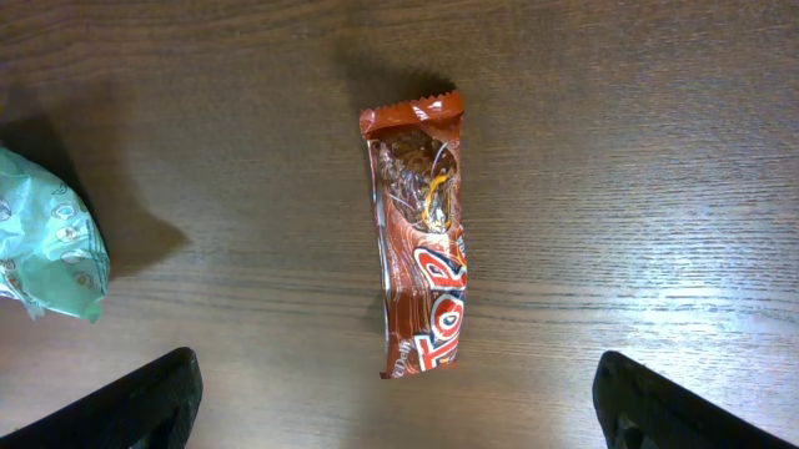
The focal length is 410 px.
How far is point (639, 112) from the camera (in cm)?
17.9
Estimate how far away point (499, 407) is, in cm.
28.2
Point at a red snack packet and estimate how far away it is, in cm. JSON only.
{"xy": [408, 130], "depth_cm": 17.9}
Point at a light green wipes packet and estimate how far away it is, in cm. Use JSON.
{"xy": [54, 256], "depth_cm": 25.5}
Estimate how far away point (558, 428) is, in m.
0.280
